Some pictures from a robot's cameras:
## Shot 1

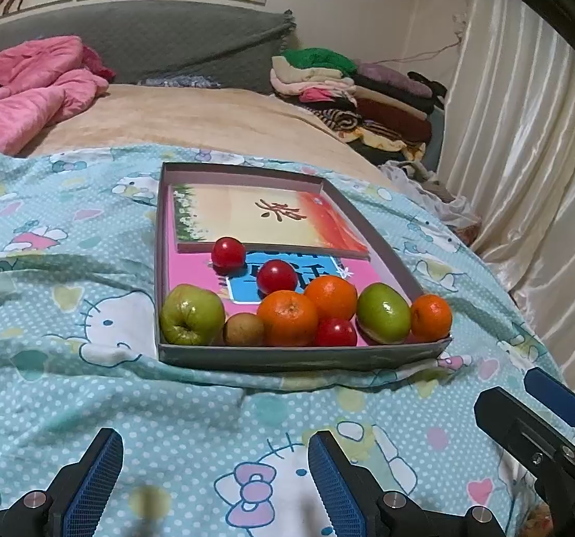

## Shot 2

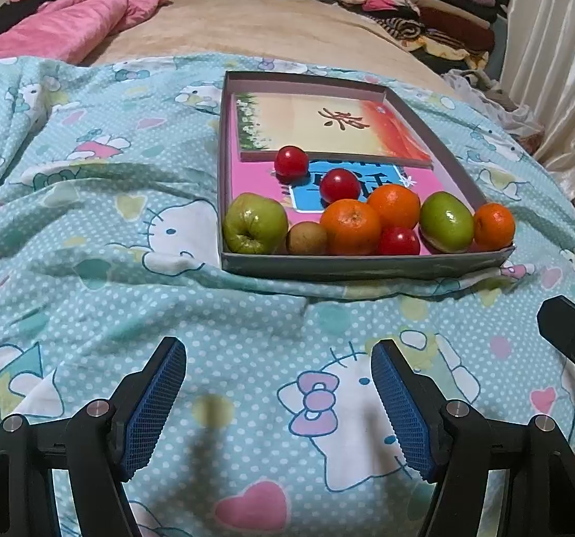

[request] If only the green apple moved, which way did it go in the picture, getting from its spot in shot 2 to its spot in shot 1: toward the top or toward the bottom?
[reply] Toward the bottom
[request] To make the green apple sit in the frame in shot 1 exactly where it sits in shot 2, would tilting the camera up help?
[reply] No
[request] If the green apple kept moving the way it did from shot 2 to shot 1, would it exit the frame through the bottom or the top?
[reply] The bottom
